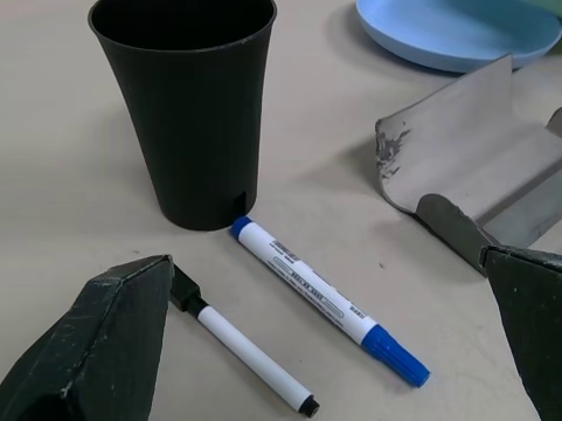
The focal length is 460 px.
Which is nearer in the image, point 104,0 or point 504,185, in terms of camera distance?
point 104,0

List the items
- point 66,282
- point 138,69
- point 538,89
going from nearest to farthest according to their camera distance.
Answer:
point 138,69
point 66,282
point 538,89

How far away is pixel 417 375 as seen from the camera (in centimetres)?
19.3

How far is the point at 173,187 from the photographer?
0.763 ft

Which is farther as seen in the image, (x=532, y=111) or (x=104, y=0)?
(x=532, y=111)

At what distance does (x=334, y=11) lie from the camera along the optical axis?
0.455m

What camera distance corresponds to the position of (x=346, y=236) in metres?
0.257

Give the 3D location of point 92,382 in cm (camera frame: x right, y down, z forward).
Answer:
(-2.6, 2.4, 6.3)

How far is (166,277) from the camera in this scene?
0.336 feet

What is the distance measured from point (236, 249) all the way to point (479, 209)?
14.3cm

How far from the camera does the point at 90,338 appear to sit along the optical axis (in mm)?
66

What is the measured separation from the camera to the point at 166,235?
251 mm

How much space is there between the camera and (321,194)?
0.278 m

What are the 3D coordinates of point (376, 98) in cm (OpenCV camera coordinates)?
(7.3, -8.5, 35.1)

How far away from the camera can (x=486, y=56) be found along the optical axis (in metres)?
0.399

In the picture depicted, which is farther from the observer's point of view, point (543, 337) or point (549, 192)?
point (549, 192)

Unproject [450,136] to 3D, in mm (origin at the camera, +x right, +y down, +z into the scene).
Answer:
(111, -49, 301)

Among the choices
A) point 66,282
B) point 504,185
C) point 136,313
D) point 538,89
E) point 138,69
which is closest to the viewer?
point 136,313

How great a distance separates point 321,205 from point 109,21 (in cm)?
14.6

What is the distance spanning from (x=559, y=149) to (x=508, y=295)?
26.4 centimetres

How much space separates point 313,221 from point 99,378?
0.668ft

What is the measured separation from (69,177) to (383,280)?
0.637ft

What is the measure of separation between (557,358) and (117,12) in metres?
0.212
